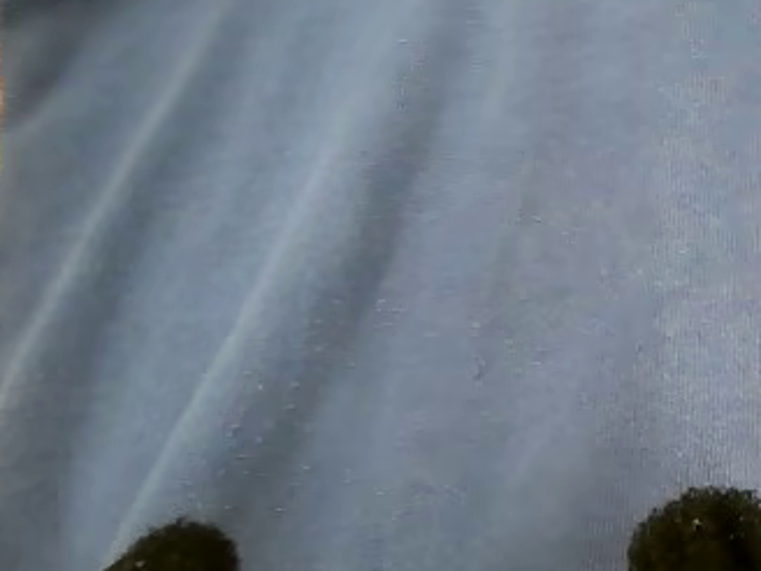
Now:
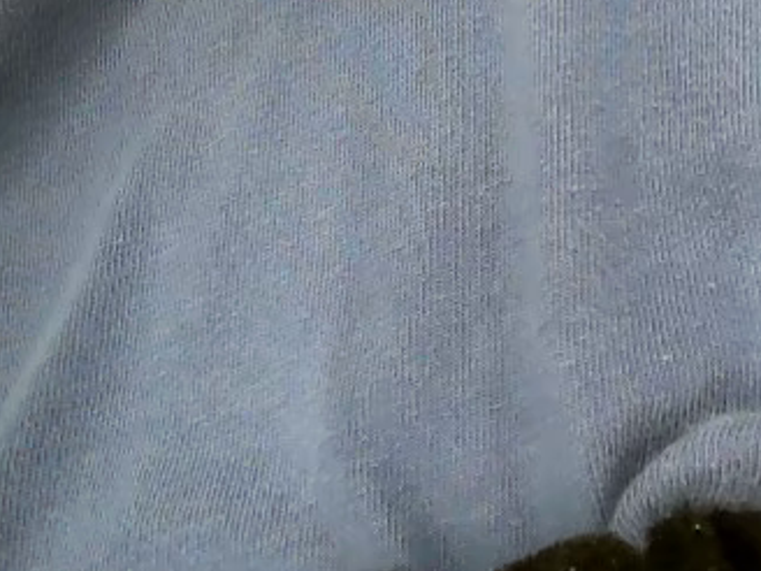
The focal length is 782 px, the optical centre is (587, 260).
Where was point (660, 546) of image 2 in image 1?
on the gripper
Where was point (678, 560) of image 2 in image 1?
on the gripper
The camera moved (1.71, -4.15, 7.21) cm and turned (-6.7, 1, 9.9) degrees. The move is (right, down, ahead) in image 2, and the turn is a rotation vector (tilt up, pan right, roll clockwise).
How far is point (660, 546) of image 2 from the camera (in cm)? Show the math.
Match in image 1: it moves with the camera, so can't triangulate
Depth by eye ~ 9.3 cm
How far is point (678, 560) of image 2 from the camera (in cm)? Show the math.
Match in image 1: it moves with the camera, so can't triangulate
Depth by eye ~ 9.0 cm
